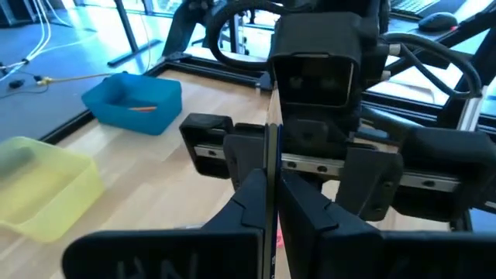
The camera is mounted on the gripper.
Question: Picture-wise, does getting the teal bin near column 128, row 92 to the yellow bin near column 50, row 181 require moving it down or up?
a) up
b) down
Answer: b

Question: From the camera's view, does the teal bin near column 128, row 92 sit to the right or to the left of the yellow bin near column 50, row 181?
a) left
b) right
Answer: b

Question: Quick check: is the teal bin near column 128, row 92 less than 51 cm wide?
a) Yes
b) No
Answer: a

